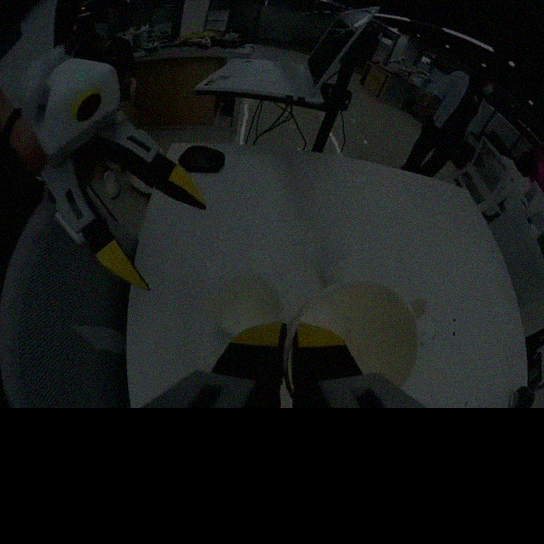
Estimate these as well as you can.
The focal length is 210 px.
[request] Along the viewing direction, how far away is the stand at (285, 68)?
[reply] I'd estimate 0.542 meters.
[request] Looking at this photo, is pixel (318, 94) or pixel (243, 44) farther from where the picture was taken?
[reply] My answer is pixel (243, 44).
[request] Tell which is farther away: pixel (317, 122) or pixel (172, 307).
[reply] That's pixel (317, 122).
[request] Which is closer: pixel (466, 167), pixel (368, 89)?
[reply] Pixel (466, 167).
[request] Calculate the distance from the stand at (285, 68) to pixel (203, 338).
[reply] Roughly 0.667 meters.
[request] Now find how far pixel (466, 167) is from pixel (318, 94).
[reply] That's roughly 1.794 meters.
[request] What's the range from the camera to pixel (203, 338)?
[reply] Its depth is about 0.230 meters.
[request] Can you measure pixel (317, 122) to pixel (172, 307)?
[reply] It's about 2.312 meters.
